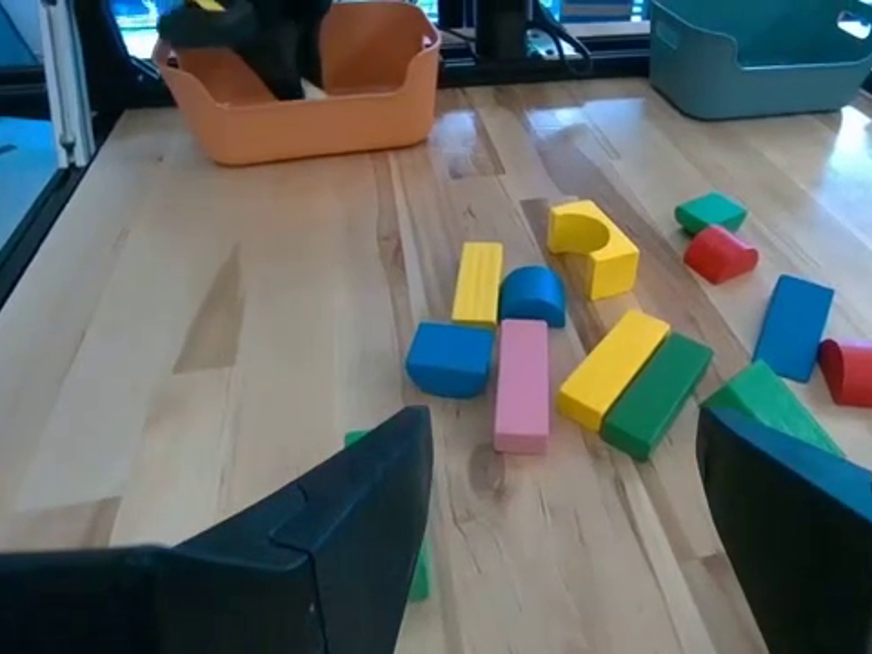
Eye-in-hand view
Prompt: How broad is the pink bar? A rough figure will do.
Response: 2 cm

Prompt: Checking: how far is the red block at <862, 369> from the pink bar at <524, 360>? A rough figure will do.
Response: 17 cm

